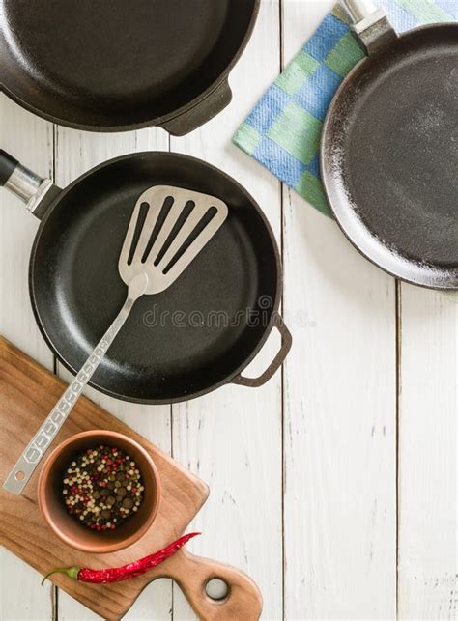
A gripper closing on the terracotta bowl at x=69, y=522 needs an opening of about 11.5 centimetres.
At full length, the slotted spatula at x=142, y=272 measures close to 34.3 centimetres.
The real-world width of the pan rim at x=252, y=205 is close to 23.6 centimetres.
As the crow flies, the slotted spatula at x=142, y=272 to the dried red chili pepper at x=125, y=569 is 28.5 centimetres.
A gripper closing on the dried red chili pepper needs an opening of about 1.3 centimetres.
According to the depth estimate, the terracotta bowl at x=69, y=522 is 101.8 centimetres from the camera.
